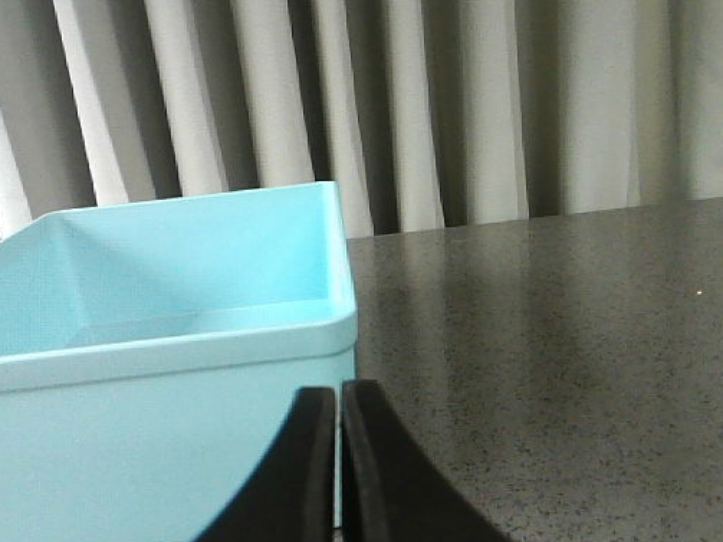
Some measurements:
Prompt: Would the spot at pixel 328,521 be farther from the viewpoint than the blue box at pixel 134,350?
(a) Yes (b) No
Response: b

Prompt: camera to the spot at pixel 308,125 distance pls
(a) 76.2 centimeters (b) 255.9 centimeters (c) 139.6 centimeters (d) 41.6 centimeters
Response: a

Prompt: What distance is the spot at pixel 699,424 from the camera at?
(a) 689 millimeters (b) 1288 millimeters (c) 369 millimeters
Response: c

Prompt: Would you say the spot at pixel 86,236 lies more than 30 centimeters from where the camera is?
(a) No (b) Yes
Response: b

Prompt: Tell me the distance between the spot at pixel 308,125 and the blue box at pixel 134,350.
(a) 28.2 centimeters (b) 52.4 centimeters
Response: b

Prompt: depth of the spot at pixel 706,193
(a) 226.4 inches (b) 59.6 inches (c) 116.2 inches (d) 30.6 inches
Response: d

